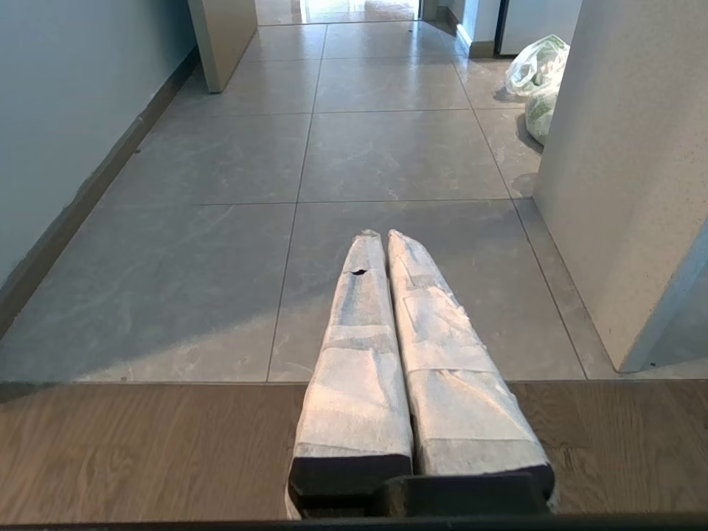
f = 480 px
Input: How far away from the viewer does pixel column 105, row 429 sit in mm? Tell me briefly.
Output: Roughly 829 millimetres.
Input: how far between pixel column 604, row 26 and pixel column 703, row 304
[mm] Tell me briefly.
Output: Best guess: 613 millimetres.
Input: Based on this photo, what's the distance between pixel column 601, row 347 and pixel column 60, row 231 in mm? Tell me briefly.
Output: Roughly 1282 millimetres.
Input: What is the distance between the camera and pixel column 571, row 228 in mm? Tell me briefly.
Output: 1103 millimetres, roughly.
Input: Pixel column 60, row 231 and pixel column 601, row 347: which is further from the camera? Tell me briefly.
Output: pixel column 60, row 231
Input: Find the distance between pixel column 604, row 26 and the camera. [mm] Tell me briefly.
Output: Approximately 940 millimetres.
